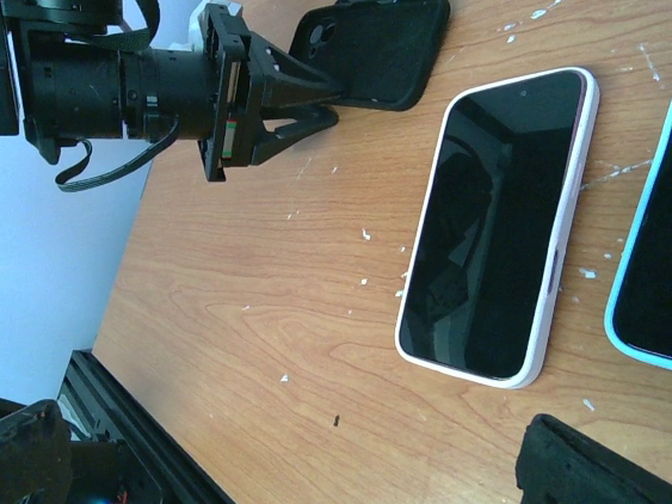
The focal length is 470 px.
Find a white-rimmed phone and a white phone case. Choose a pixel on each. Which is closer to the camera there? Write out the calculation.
White-rimmed phone: pixel (513, 141), depth ≈ 22.5 cm
White phone case: pixel (585, 121), depth ≈ 20.1 cm
Compare the depths: 20.1 < 22.5
Answer: white phone case
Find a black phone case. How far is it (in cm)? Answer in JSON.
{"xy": [376, 45], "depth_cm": 32.9}
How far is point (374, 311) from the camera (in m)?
0.281
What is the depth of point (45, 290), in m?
0.683
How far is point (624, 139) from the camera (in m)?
0.199
